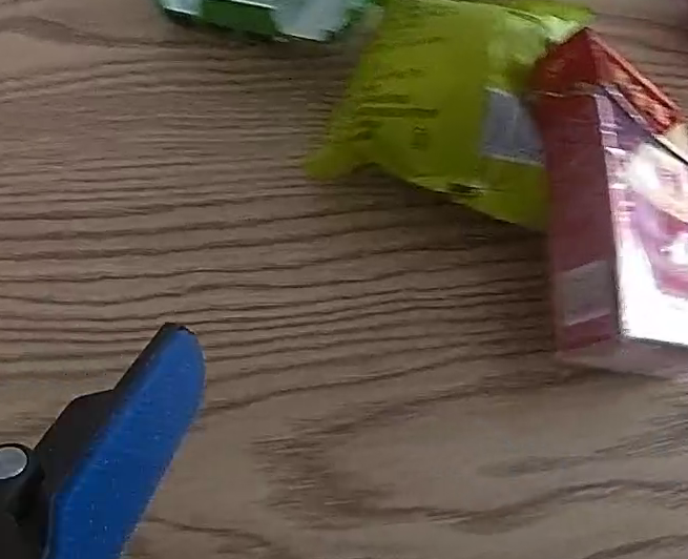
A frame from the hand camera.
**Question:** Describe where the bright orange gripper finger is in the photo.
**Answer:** The gripper finger is blue and black, not orange, and it is at the lower left.

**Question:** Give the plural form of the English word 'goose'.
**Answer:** Geese

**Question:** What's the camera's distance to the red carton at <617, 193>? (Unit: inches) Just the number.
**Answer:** 5.8

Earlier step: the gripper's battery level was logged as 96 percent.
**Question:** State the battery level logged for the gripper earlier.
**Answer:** The gripper's battery level was logged as 96 percent.

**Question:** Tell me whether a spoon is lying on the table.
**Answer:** No, there isn't.

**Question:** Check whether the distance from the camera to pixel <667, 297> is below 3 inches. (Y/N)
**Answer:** N

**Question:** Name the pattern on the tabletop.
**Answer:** Wavy wood grain

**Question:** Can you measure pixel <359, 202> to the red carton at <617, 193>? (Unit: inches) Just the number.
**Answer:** 3.1

